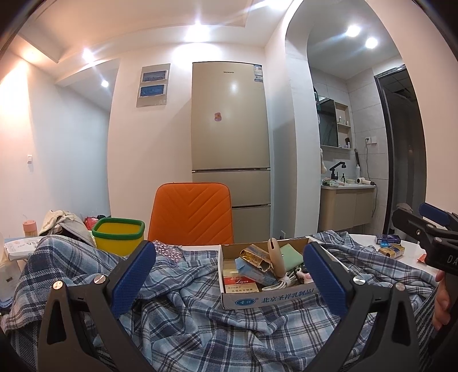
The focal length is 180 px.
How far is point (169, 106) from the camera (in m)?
1.487
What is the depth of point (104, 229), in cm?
38.2
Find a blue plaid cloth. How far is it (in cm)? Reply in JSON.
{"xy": [179, 323], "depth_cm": 20.0}
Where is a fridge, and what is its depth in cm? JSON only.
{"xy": [229, 132], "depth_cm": 109.4}
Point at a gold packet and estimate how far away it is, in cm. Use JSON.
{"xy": [253, 255], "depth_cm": 28.9}
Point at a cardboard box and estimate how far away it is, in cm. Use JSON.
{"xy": [232, 301], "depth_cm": 23.4}
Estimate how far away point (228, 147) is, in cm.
110.4
